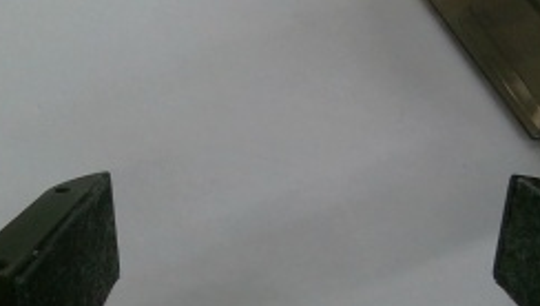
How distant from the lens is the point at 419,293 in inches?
5.61

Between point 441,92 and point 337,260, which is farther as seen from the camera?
point 441,92

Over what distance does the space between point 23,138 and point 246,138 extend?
7.9 cm

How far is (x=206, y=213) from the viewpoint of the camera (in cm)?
15.5

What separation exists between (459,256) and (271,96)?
83mm

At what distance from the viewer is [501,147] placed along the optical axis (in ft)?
0.539

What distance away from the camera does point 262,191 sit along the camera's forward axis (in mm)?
158

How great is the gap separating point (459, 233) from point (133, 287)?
10.3 centimetres

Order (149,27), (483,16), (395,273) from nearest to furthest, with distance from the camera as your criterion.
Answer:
(395,273), (483,16), (149,27)

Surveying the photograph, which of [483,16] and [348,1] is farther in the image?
[348,1]

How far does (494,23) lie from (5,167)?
171 millimetres

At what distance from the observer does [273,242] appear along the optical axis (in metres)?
0.150

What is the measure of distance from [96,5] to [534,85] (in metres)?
0.163

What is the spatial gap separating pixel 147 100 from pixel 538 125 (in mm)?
132

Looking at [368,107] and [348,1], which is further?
[348,1]

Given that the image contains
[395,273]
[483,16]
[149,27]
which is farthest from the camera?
[149,27]

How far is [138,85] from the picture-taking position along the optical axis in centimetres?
17.9

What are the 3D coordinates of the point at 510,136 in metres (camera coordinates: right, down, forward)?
(0.082, -0.005, 0.166)

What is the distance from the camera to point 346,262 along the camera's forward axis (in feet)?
0.482

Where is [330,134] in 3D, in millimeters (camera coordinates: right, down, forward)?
(21, -6, 168)

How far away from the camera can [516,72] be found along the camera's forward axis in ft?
0.521

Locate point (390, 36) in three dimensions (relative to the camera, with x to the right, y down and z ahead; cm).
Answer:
(4.6, -4.4, 18.7)

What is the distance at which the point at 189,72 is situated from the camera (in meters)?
0.181
